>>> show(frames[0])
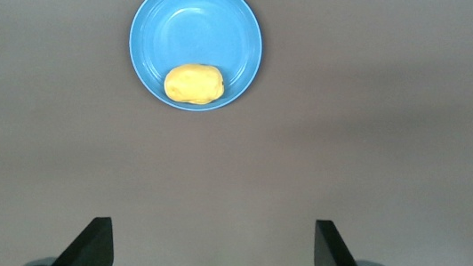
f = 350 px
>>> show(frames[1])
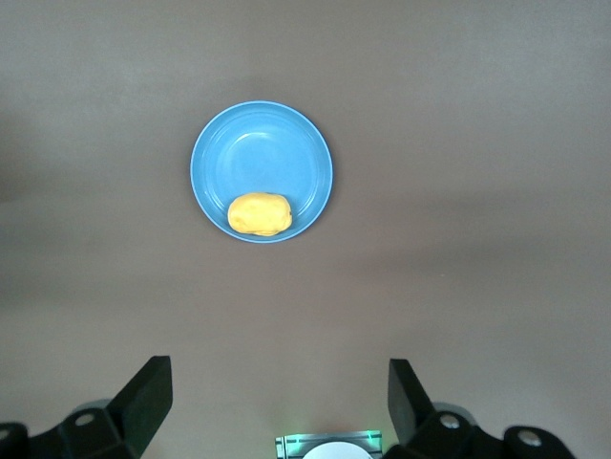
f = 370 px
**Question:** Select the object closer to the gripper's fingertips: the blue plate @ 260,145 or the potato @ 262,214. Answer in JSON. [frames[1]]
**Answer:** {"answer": "potato"}

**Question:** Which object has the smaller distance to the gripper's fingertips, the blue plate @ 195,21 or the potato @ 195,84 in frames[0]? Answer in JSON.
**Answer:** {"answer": "potato"}

